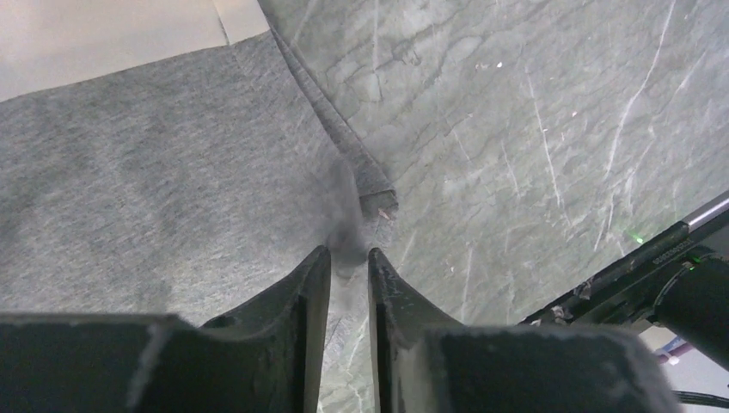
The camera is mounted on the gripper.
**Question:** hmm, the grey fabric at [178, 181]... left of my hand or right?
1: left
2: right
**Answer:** 1: left

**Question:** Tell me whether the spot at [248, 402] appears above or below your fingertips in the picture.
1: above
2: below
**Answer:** 2: below

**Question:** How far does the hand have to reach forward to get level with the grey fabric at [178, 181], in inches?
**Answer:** 0.6 in

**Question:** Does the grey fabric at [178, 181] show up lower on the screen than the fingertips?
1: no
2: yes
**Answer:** 1: no

